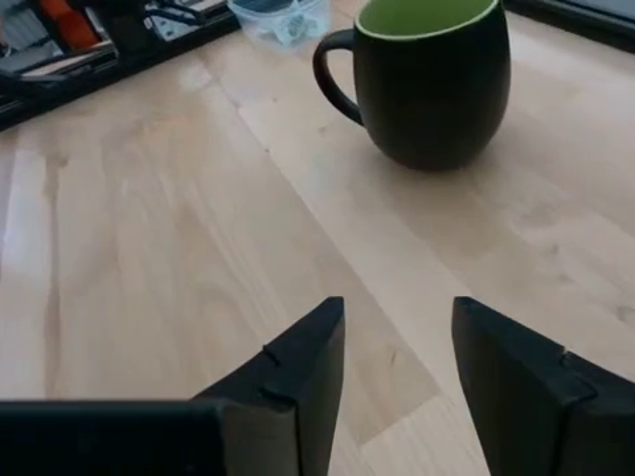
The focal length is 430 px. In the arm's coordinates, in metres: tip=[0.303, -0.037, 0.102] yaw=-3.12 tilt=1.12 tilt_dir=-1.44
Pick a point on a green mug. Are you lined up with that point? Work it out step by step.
Green mug: pixel (431, 72)
Going straight down, the gripper lands at: (437, 451)
Offset right in the picture ≈ 0.027 m
Offset up in the picture ≈ 0.169 m
Picture right, in the arm's axes = (cos(yaw), sin(yaw)) = (cos(-3.12), sin(-3.12)) = (-1.000, -0.022)
Picture up, in the arm's axes = (-sin(yaw), cos(yaw)) = (0.022, -1.000)
Move = offset right × picture right + offset up × picture up = 0.027 × (-1.000, -0.022) + 0.169 × (0.022, -1.000) = (-0.023, -0.170) m
Target = tip + move = (0.303, -0.037) + (-0.023, -0.170) = (0.280, -0.207) m
Distance to move = √((-0.023)² + (-0.170)²) = 0.172 m
Lined up (within 0.02 m)? 0.172 ≥ 0.02, so no
